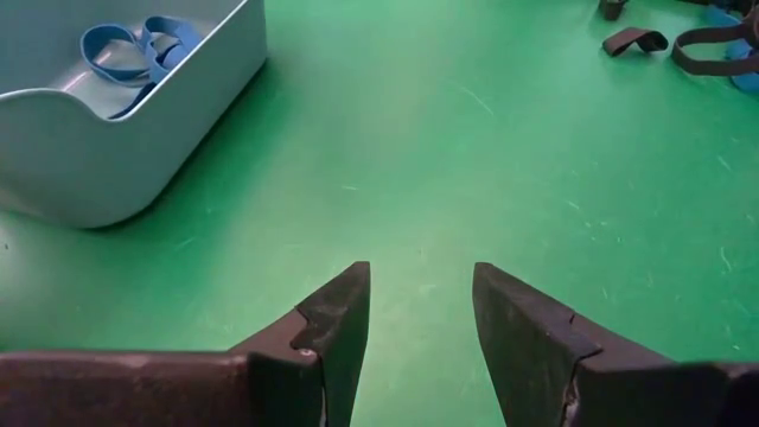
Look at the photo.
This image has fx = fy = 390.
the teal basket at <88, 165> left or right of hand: Left.
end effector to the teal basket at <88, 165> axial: 0.11 meters.
